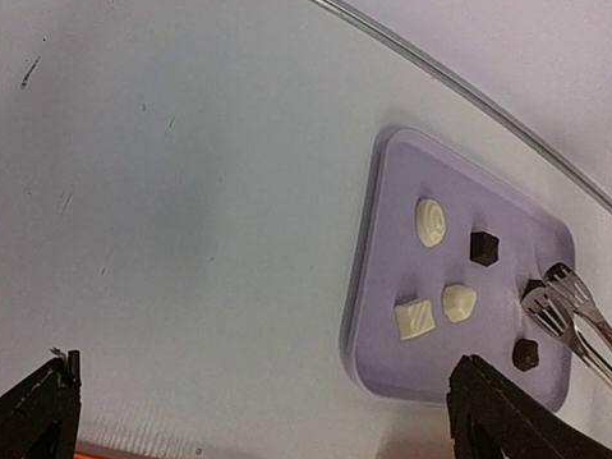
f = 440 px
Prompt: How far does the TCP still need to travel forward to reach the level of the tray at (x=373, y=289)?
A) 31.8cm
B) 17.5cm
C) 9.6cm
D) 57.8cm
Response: B

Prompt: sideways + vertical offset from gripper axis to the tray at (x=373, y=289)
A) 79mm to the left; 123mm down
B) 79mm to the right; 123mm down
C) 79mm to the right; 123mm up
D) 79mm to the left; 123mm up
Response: B

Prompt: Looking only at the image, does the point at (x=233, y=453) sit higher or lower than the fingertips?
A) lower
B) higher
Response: A

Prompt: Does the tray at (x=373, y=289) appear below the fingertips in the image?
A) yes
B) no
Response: B

